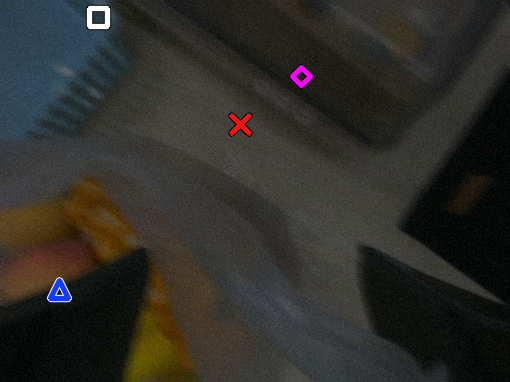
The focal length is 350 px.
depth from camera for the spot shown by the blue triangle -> Its depth is about 3.7 inches.
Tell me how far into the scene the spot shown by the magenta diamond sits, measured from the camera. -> That's 10.0 inches.
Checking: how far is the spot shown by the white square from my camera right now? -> The spot shown by the white square sits about 13.9 inches away.
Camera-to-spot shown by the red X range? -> 15.7 inches, roughly.
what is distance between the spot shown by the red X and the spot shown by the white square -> 7.0 inches
